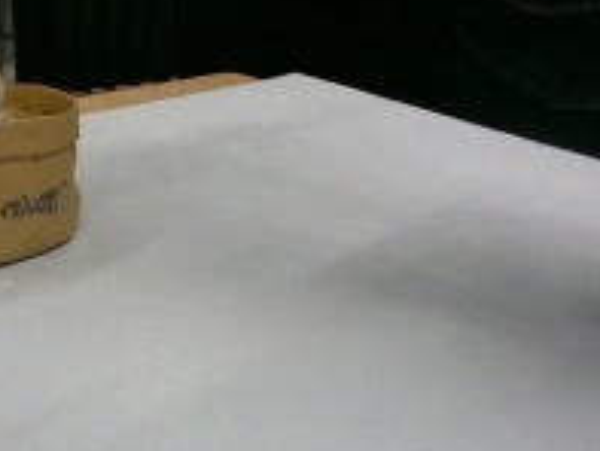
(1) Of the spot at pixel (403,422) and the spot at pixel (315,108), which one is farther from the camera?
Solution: The spot at pixel (315,108)
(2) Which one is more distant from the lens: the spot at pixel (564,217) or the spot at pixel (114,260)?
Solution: The spot at pixel (564,217)
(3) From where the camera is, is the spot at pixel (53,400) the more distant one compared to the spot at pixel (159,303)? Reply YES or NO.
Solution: NO
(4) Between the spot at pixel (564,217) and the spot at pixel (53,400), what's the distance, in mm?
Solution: About 394 mm
